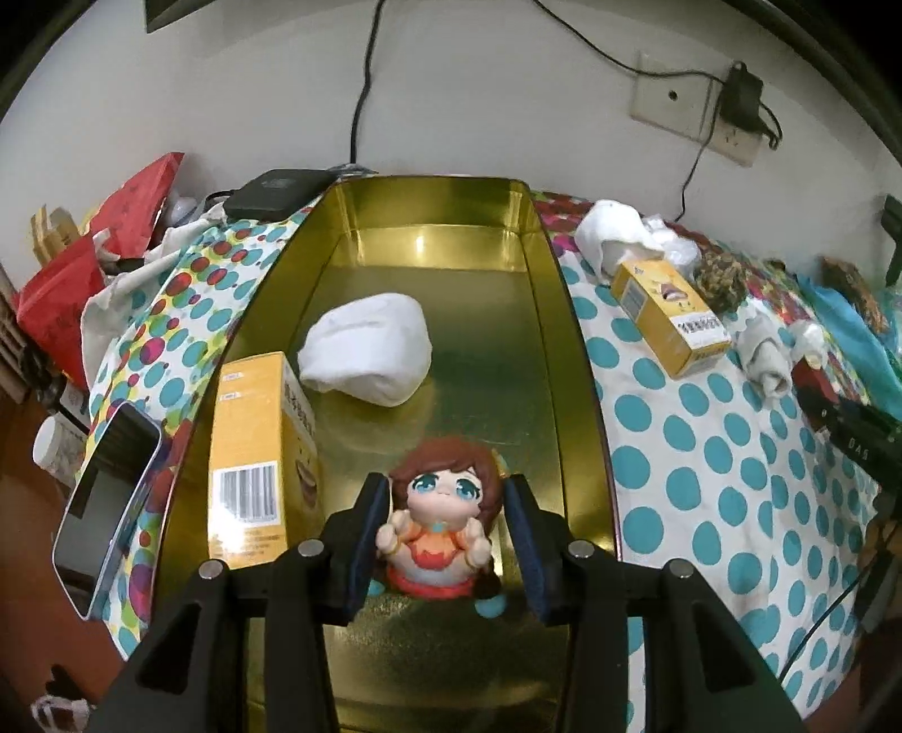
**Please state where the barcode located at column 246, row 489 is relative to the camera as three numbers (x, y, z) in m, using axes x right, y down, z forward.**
(-0.065, 0.032, 0.096)

